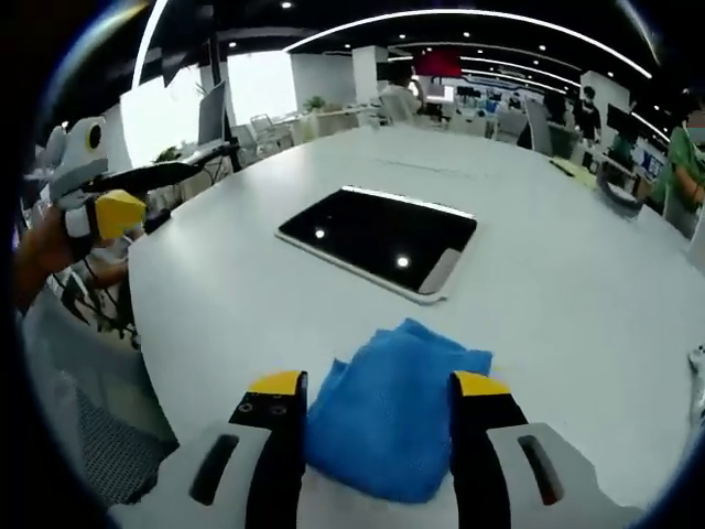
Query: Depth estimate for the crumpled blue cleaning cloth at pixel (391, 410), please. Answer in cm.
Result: 11.5 cm
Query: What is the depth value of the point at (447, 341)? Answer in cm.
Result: 15.5 cm
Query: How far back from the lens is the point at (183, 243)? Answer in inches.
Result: 13.1 in
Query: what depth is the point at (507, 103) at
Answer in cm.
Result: 420.2 cm
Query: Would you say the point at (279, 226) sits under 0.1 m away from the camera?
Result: nope
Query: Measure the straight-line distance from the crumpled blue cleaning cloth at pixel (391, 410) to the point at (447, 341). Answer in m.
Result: 0.066 m
